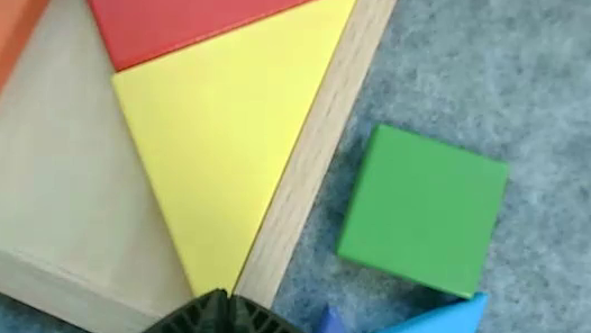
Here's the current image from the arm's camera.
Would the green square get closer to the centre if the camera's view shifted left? no
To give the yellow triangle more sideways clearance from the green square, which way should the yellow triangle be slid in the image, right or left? left
